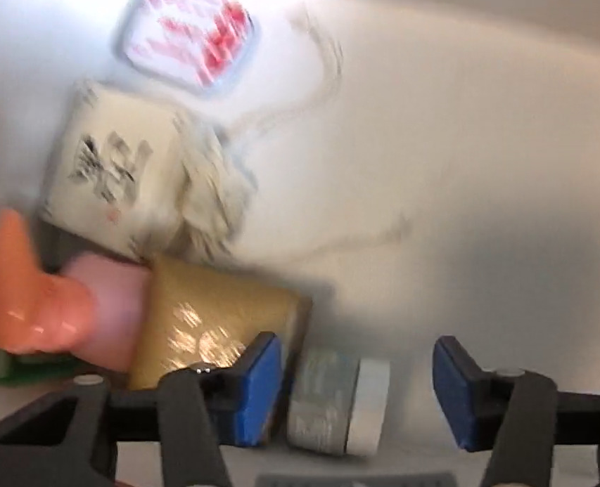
Of point (106, 295) and point (513, 288), the one nearer the lens is point (106, 295).
Point (452, 243) is at a depth of 23.7 cm.
A straight line from point (133, 192) to point (542, 83) would be 20.0 cm long.
Taking depth into account, point (418, 15) and point (513, 288) are 14.4 cm apart.
Going straight from point (106, 295) to point (3, 151) covers 7.3 cm.
The range from the camera to point (418, 15) is 24.7 cm.
